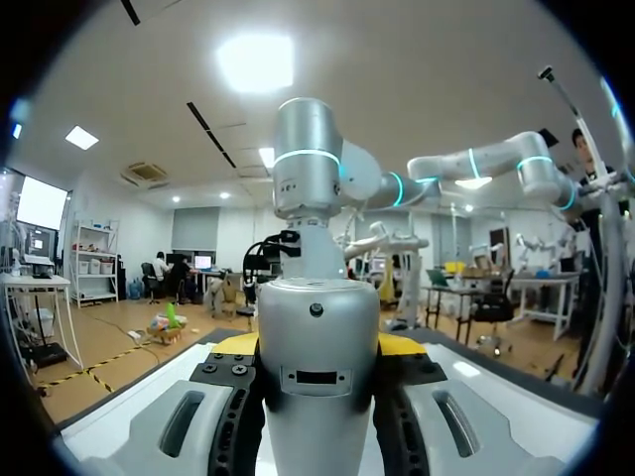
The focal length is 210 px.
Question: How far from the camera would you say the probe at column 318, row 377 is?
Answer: approximately 67 mm

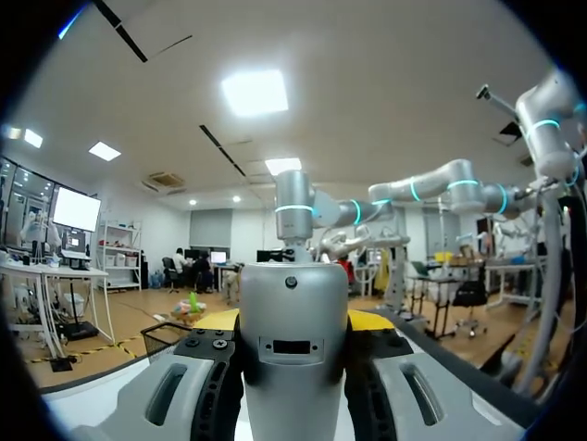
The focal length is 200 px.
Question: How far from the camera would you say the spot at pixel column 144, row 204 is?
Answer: approximately 4069 mm

